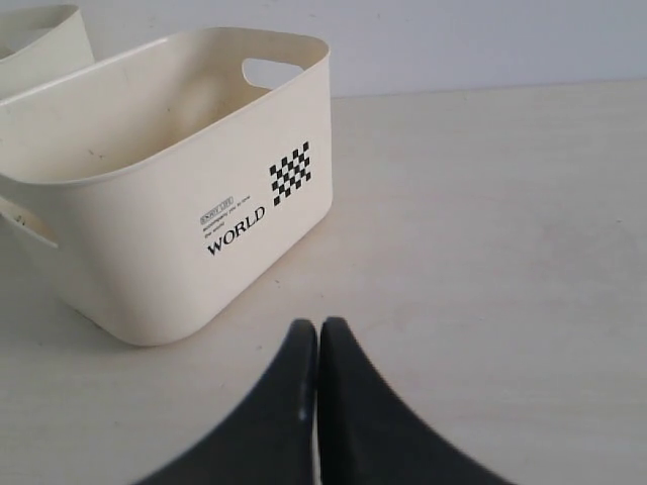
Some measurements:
- From the viewpoint of this shot, is the spot at pixel (x=564, y=170) under 80 cm away?
- yep
- From the viewpoint of this shot, is the spot at pixel (x=143, y=45) under 65 cm away?
- yep
- From the viewpoint of this shot, is the spot at pixel (x=16, y=428) under 60 cm away?
- yep
- From the viewpoint of this shot, is the spot at pixel (x=602, y=410) under 41 cm away?
- yep
- From the viewpoint of this shot, is the spot at pixel (x=321, y=287) under 18 cm away?
- nope
